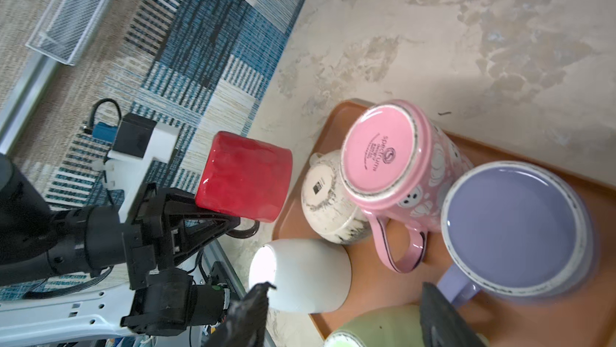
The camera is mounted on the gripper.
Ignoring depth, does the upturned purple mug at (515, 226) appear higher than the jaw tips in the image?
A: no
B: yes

B: yes

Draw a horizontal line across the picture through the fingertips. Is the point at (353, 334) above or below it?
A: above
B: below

B: below

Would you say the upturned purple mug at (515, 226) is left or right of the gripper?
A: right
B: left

A: right

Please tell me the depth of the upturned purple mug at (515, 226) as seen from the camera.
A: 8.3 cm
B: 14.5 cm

B: 14.5 cm

